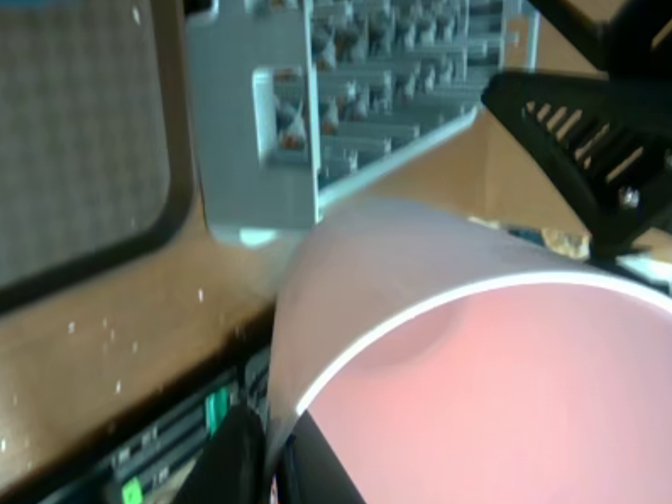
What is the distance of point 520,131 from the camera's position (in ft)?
0.689

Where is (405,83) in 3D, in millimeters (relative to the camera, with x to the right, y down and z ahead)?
(73, -183, 605)

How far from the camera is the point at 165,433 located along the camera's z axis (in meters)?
0.396

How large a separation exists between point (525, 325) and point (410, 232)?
0.148 ft

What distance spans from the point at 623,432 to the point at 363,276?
2.60 inches

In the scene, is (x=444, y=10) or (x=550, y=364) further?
(x=444, y=10)

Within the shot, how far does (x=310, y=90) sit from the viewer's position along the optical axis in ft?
1.081

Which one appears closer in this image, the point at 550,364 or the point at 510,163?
the point at 550,364

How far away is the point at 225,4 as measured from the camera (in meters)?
0.332

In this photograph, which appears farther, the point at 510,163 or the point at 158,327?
the point at 510,163

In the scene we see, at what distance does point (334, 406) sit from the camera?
142mm

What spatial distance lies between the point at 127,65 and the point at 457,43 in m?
0.472

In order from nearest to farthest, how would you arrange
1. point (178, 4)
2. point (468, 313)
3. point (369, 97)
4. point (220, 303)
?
point (468, 313) < point (178, 4) < point (220, 303) < point (369, 97)

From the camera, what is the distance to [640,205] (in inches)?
8.04

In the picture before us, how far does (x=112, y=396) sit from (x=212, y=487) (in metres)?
0.346

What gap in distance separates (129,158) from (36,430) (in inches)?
7.14

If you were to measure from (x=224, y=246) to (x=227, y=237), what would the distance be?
20mm

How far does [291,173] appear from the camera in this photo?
14.04 inches

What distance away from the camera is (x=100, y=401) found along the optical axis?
36.2 cm

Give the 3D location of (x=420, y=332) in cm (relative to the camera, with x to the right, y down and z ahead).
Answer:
(2.2, 2.2, 15.6)

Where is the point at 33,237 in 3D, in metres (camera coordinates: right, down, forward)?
(-0.173, -0.008, 0.293)

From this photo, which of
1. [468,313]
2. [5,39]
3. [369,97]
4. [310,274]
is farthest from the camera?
[369,97]

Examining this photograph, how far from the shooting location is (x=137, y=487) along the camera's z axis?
0.381 m
